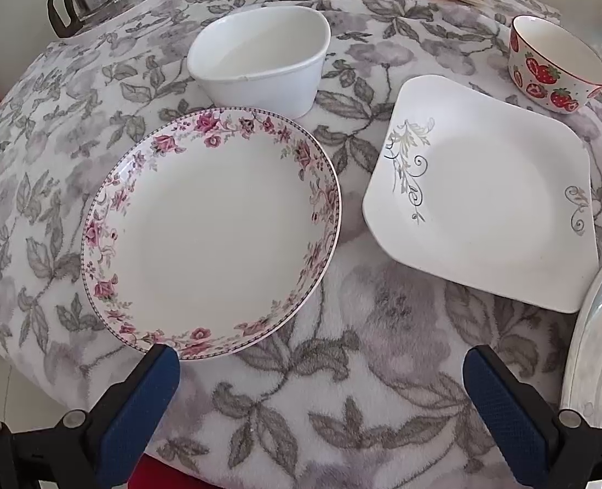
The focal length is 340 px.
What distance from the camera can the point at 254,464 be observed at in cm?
15.9

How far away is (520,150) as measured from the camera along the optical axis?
0.720 ft

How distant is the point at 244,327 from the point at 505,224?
0.598ft

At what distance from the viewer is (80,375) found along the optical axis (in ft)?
0.62

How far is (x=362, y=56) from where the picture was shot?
0.952 feet

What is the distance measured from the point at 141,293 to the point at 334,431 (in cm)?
14.8

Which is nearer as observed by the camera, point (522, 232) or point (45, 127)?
point (522, 232)

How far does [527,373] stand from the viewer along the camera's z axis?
16.1 cm

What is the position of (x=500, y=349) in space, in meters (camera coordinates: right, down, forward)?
(0.121, 0.063, 0.171)

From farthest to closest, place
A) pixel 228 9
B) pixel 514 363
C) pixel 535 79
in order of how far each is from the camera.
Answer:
pixel 228 9, pixel 535 79, pixel 514 363

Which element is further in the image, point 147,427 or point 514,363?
point 514,363

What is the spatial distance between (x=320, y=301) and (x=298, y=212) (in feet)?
0.19

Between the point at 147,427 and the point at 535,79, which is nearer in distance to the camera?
the point at 147,427

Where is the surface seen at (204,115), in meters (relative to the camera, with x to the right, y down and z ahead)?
(-0.074, -0.098, 0.235)

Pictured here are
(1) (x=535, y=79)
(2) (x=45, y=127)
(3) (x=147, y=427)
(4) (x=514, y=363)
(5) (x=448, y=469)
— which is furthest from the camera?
(2) (x=45, y=127)

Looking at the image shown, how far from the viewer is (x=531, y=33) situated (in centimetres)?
24.0

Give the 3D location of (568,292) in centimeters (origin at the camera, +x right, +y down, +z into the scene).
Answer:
(16.2, 2.9, 15.5)

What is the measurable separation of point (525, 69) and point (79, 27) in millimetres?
675

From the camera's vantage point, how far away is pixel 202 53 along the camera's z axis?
23.6 cm

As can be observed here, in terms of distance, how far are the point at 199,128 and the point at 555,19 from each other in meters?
0.56

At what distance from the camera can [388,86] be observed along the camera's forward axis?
10.51 inches

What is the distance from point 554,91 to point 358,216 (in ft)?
0.74

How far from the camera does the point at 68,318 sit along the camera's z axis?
208 mm
